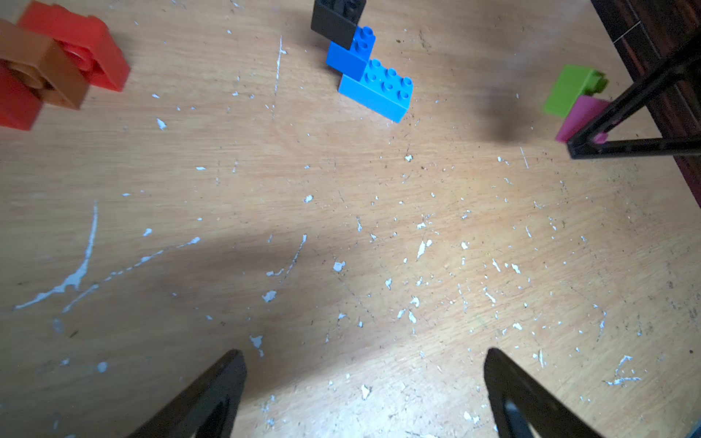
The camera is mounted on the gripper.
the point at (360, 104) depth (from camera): 0.23 m
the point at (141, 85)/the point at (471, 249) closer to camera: the point at (141, 85)
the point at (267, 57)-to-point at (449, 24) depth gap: 0.10 m
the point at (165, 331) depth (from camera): 0.14 m
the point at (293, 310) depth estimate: 0.16 m
